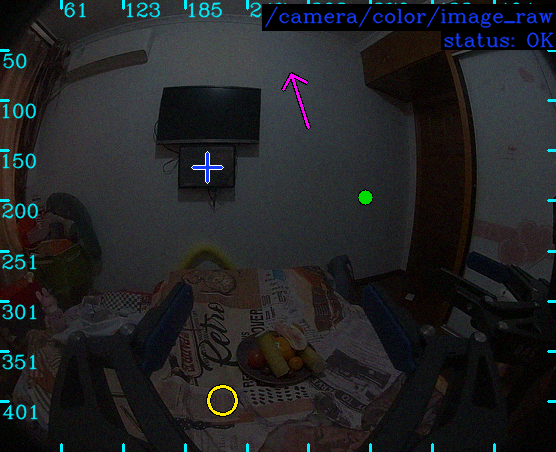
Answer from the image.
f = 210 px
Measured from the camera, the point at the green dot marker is 1.86 m away.
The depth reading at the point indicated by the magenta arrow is 1.45 m.
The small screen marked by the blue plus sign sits 1.33 m from the camera.
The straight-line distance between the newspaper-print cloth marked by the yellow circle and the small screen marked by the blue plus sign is 1.31 m.
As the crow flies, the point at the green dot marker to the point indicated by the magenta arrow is 1.28 m.
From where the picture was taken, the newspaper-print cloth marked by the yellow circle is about 0.31 m away.
